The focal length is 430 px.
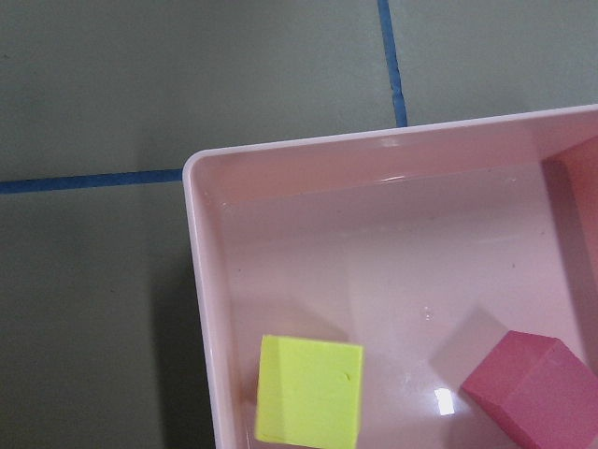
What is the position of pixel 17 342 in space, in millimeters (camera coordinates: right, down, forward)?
(-210, 86, 321)

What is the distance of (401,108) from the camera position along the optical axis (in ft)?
1.248

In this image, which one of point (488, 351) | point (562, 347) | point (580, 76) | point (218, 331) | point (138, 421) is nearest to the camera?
point (218, 331)

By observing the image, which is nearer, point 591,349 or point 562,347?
point 562,347

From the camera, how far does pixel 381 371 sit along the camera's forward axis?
0.342 meters

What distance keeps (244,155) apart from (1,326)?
23.0 centimetres

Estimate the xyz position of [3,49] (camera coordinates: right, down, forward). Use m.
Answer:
(-0.243, -0.146, 0.354)

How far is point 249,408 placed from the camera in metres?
0.328

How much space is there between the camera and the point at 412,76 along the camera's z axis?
15.21 inches

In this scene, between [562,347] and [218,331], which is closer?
[218,331]

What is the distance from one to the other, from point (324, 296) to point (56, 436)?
221 mm

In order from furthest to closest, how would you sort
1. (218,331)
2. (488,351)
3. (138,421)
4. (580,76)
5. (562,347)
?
(580,76) > (488,351) > (138,421) > (562,347) > (218,331)

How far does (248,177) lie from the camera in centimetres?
30.1

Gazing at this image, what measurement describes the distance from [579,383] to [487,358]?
2.67 inches

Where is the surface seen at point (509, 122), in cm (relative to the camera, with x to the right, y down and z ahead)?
(13.4, -6.7, 27.7)

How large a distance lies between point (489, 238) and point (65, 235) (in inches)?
13.47

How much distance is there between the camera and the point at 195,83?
0.365m

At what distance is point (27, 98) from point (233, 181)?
19.2cm

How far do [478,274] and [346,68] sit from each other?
20.9cm

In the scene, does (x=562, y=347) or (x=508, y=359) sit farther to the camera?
(x=508, y=359)

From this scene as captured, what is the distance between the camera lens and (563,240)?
0.373 metres

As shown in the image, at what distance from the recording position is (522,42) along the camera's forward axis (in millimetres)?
402

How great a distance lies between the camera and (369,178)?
352mm
